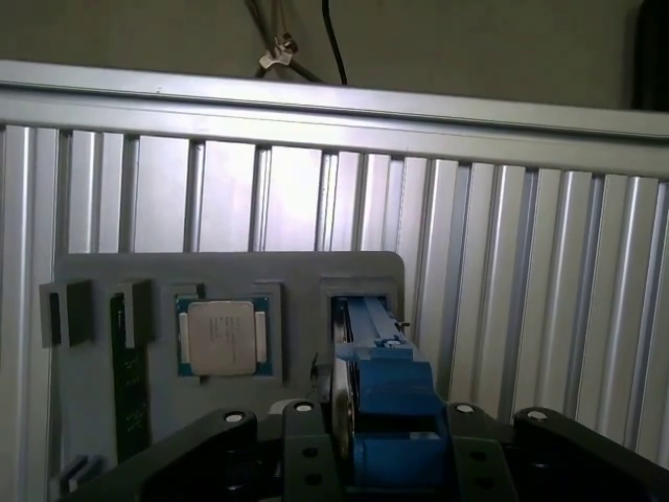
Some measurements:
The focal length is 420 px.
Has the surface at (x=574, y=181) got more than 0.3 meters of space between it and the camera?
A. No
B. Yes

A. No

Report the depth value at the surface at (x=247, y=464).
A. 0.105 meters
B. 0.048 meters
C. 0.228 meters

A. 0.105 meters

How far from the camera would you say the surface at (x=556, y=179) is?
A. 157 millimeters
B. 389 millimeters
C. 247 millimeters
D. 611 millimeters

C. 247 millimeters

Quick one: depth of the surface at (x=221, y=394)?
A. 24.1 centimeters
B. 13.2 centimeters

A. 24.1 centimeters

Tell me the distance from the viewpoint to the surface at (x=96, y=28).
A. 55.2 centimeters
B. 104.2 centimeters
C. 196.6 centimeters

B. 104.2 centimeters

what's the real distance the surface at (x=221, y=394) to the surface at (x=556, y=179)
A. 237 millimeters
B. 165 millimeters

A. 237 millimeters

